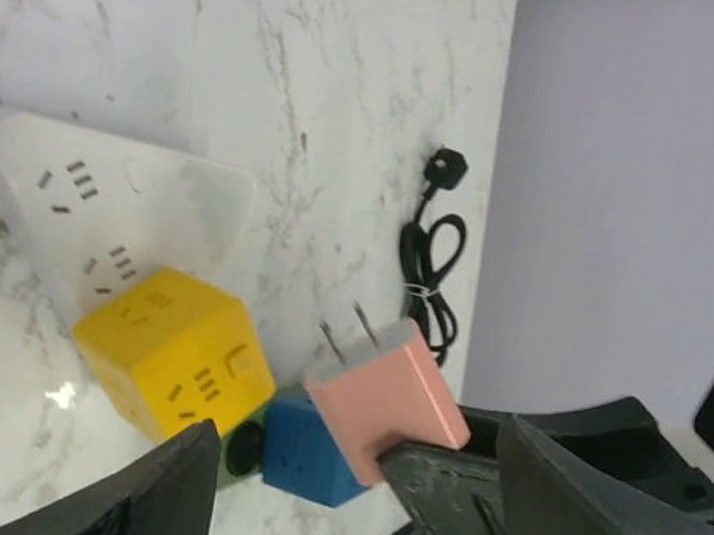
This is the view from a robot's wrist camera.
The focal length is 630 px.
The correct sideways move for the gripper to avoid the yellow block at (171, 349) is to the right.
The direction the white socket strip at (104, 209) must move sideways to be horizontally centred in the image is right.
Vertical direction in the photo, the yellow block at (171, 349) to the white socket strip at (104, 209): up.
